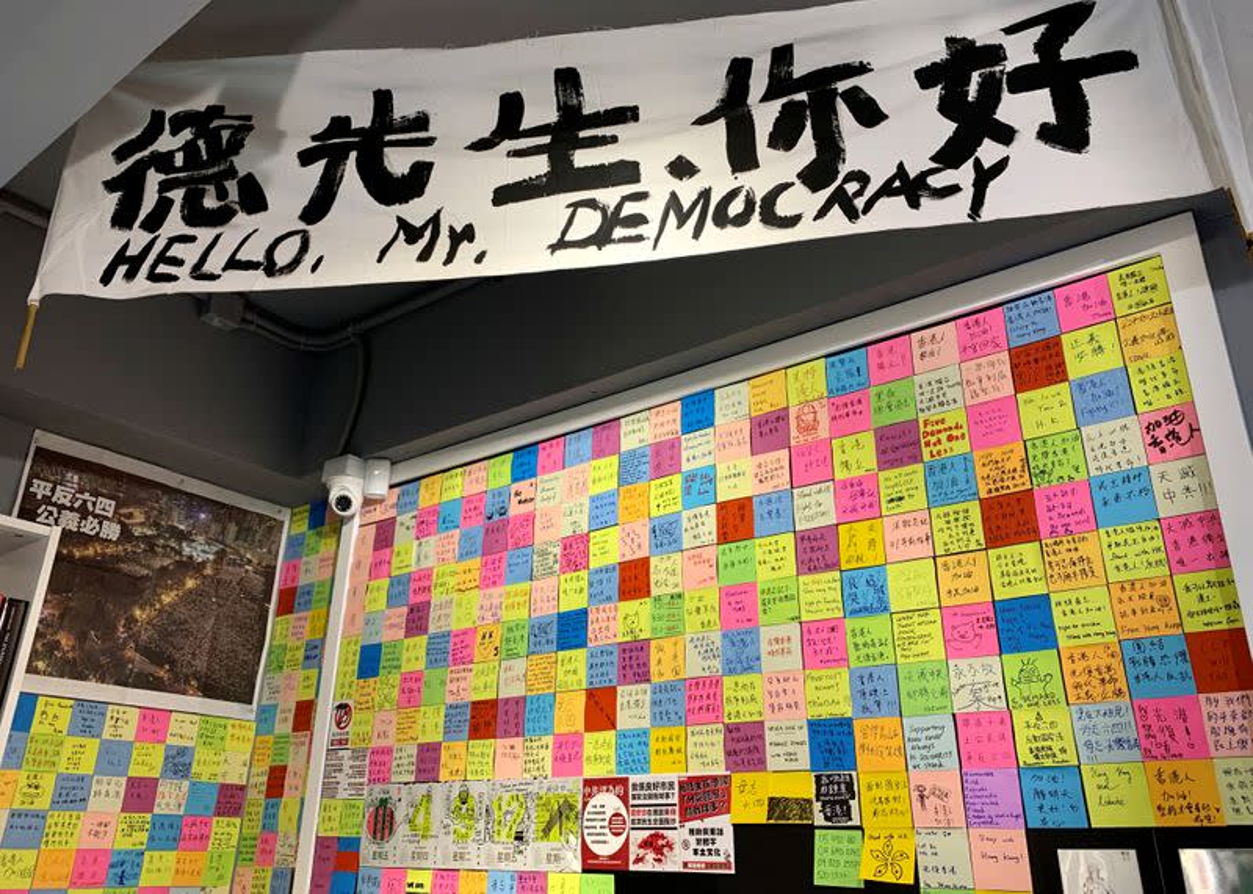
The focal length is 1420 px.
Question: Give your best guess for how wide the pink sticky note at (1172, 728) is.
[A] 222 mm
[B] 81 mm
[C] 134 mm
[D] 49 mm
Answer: B

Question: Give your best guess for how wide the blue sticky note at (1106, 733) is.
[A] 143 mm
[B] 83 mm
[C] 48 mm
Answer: B

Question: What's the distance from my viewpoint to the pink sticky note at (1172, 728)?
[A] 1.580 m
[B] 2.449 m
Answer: A

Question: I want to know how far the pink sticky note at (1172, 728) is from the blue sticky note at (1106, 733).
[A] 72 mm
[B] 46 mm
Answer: A

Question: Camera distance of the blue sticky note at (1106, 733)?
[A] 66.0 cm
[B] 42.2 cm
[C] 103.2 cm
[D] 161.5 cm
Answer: D

